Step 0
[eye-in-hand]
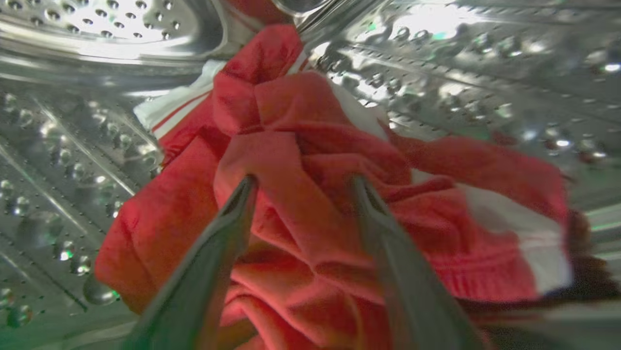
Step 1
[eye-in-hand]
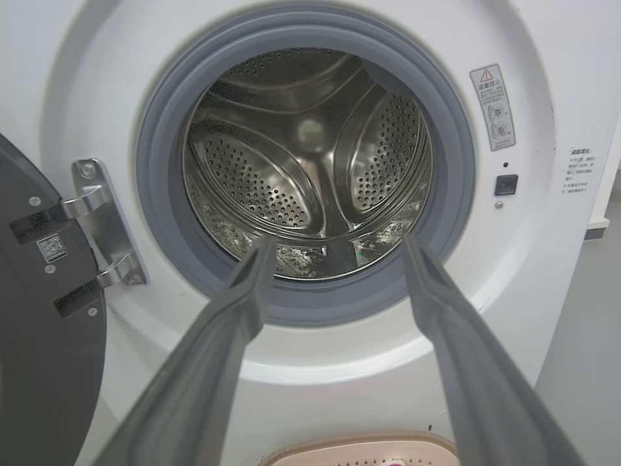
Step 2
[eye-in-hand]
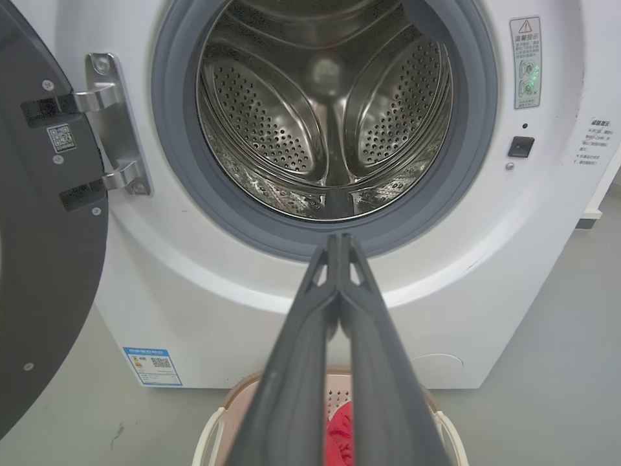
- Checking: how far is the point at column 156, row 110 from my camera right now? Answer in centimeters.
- 32.0 centimetres
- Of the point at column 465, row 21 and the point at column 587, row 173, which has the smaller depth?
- The point at column 465, row 21
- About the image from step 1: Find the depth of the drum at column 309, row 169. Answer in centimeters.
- 73.4 centimetres
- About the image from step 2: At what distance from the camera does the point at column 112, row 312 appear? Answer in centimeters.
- 46.9 centimetres
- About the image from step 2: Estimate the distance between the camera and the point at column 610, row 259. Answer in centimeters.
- 88.4 centimetres
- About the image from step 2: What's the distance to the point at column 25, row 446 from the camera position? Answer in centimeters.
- 53.8 centimetres
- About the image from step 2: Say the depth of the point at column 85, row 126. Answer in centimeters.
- 28.5 centimetres
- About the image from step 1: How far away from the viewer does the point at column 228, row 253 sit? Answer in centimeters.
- 46.1 centimetres
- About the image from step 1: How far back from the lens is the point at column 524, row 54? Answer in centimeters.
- 24.8 centimetres
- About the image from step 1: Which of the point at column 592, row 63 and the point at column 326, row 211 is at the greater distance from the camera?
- The point at column 326, row 211
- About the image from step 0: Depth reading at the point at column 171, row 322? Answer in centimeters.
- 5.5 centimetres
